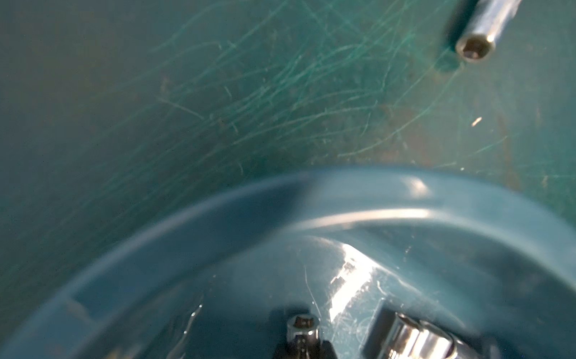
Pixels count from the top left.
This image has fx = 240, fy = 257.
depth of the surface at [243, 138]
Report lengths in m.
0.084
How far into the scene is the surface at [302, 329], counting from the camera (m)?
0.082
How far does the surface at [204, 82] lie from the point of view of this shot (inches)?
3.2
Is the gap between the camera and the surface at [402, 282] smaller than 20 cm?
yes
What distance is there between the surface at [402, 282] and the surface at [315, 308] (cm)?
3.6
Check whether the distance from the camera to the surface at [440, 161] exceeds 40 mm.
yes
